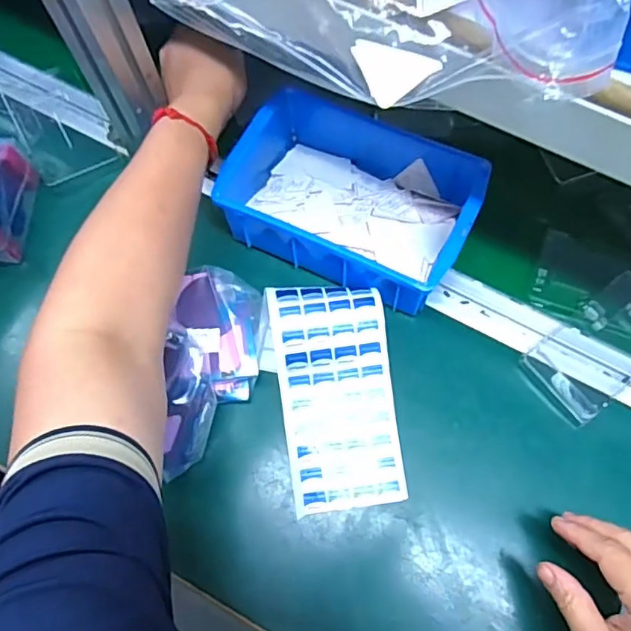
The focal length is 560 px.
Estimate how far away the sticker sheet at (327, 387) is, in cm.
45.4
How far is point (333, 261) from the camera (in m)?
0.458
